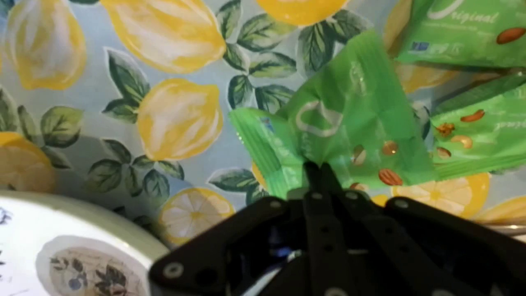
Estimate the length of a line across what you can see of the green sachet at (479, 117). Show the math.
True size ≈ 6.0 cm
Endpoints: (474, 88), (488, 170)
Size in the image = √((488 − 474)² + (170 − 88)²) = 83 px
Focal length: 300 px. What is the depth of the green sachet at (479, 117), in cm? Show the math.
Distance = focal length × true size / size in the image = 300 × 6.0 / 83 = 21.7 cm
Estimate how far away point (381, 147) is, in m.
0.165
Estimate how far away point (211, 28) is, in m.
0.222
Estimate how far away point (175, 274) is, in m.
0.084
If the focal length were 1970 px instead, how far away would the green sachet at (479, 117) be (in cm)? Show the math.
Distance = focal length × true size / size in the image = 1970 × 6.0 / 83 = 142.4 cm
